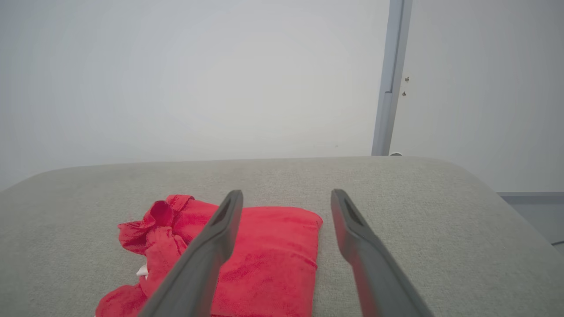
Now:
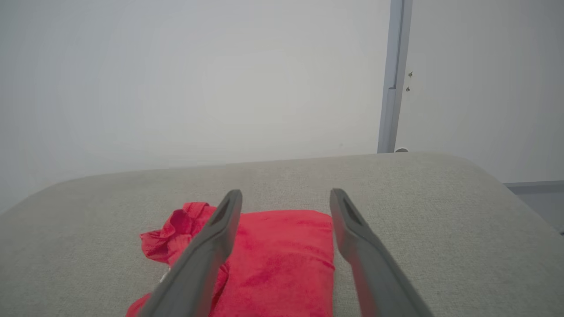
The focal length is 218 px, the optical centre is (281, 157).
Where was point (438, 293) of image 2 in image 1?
[422, 297]
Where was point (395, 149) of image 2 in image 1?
[390, 153]
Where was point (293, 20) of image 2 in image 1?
[292, 18]
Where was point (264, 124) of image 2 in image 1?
[259, 122]
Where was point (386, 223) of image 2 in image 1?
[374, 224]
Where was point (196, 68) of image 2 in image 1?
[192, 61]
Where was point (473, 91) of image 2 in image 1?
[469, 99]
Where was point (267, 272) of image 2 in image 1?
[246, 268]
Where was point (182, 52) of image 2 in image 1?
[178, 45]
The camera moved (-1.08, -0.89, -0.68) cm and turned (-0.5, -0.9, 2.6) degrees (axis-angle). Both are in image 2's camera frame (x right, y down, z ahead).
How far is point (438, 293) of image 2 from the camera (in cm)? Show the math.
Match in image 1: (422, 297)
Lens distortion: too large to triangulate
Depth by eye ≈ 20.3 cm
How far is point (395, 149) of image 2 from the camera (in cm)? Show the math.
Match in image 1: (390, 153)
Lens distortion: small
With the camera's turn undone = (390, 153) rotated by (0.5, 0.9, -2.6) degrees = (394, 146)
Parallax in y = 146 - 149 = -3 px, too small to triangulate
Depth by eye ≈ 74.3 cm
